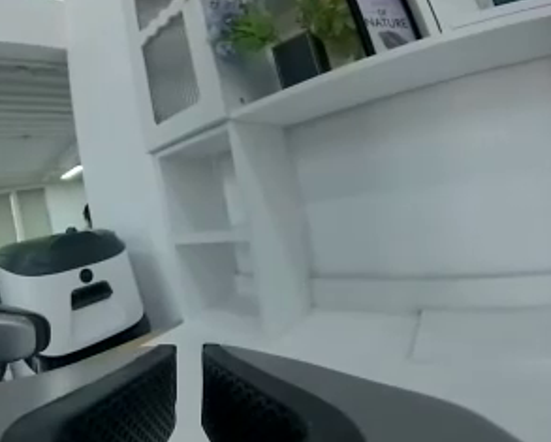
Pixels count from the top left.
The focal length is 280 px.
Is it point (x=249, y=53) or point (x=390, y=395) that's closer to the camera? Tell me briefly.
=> That would be point (x=390, y=395).
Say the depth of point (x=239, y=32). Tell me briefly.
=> About 507 millimetres.
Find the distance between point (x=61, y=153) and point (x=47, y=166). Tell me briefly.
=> Approximately 705 millimetres.
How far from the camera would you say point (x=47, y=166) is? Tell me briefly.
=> It's roughly 4319 millimetres from the lens.
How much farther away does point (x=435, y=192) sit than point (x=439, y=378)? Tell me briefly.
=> By about 196 millimetres.
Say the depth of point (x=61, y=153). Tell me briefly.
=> Somewhere near 4020 millimetres.
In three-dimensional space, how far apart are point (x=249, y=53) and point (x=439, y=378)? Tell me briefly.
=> Just about 788 millimetres.
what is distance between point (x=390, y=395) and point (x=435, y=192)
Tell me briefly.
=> ~648 millimetres
